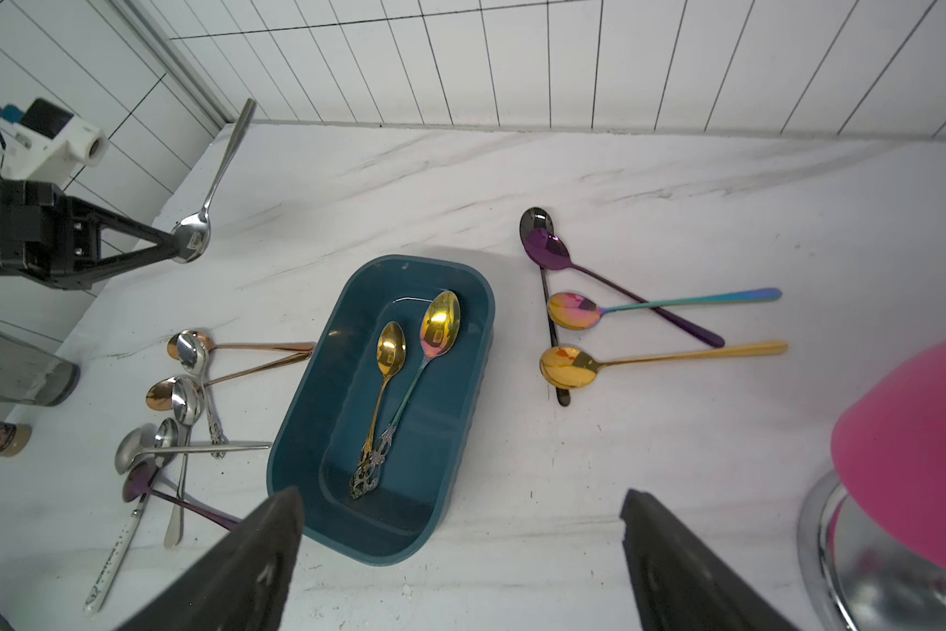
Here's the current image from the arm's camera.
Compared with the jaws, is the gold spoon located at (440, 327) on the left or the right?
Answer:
left
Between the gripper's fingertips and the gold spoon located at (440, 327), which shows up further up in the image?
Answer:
The gold spoon located at (440, 327) is further up in the image.
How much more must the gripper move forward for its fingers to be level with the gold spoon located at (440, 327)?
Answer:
Roughly 0.263 meters ahead of the tips.
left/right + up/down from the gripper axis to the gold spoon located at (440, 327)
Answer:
It's 0.023 meters to the left and 0.100 meters down.
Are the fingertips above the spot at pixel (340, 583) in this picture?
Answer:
Yes.
